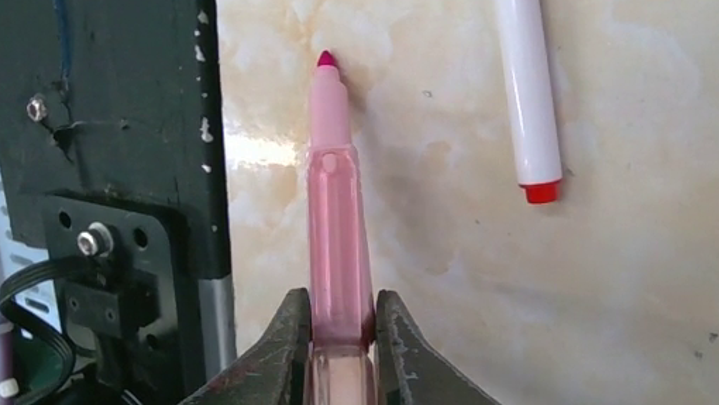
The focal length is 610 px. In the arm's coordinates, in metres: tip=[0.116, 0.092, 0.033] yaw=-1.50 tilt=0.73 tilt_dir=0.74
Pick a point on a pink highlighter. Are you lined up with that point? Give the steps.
Pink highlighter: at (341, 289)
Going straight down, the gripper lands at: (398, 266)
Offset right in the image ≈ 0.007 m (measured in the arm's xy plane; from this camera angle, the point appears left of the landing spot)
Offset up in the image ≈ 0.013 m (measured in the arm's xy plane; from this camera angle, the point appears below the landing spot)
Image right, in the arm's axes = (cos(yaw), sin(yaw)) = (cos(-1.50), sin(-1.50)) = (0.071, -0.997)
Image up, in the arm's axes = (-sin(yaw), cos(yaw)) = (0.997, 0.071)
Move = offset right × image right + offset up × image up = 0.007 × (0.071, -0.997) + 0.013 × (0.997, 0.071) = (0.013, -0.006) m
New position = tip + move = (0.116, 0.092) + (0.013, -0.006) = (0.129, 0.086) m
Length of the move = √(0.013² + (-0.006)²) = 0.014 m
Lined up (within 0.02 m)? 0.014 < 0.02, so yes
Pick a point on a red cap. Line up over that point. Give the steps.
Red cap: at (546, 191)
Going straight down, the gripper lands at: (398, 266)
Offset right in the image ≈ 0.039 m
Offset up in the image ≈ 0.029 m
Image right, in the arm's axes = (cos(yaw), sin(yaw)) = (cos(-1.50), sin(-1.50)) = (0.071, -0.997)
Image up, in the arm's axes = (-sin(yaw), cos(yaw)) = (0.997, 0.071)
Move = offset right × image right + offset up × image up = 0.039 × (0.071, -0.997) + 0.029 × (0.997, 0.071) = (0.032, -0.037) m
New position = tip + move = (0.116, 0.092) + (0.032, -0.037) = (0.148, 0.055) m
Length of the move = √(0.032² + (-0.037)²) = 0.049 m
Lined up before the move (within 0.02 m)? 0.049 ≥ 0.02, so no
